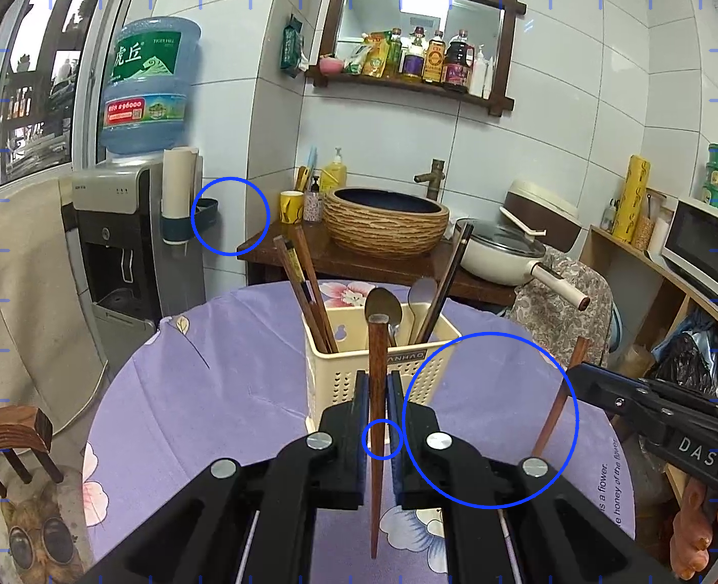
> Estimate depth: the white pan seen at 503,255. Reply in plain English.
From where the picture was taken, the white pan seen at 503,255 is about 72.5 centimetres away.
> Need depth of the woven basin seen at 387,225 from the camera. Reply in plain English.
Looking through the camera, the woven basin seen at 387,225 is about 77.8 centimetres away.
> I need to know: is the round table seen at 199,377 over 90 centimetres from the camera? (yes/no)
no
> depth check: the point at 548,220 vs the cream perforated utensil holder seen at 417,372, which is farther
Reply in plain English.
Of the point at 548,220 and the cream perforated utensil holder seen at 417,372, the more remote from the camera is the point at 548,220.
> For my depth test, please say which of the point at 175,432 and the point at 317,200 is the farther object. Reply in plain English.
Checking the point at 175,432 against the point at 317,200, the farther from the camera turns out to be the point at 317,200.
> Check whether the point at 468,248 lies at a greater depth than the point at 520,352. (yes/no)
yes
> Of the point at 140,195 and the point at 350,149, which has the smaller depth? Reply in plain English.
In the comparison between the point at 140,195 and the point at 350,149, the closer to the camera is the point at 140,195.
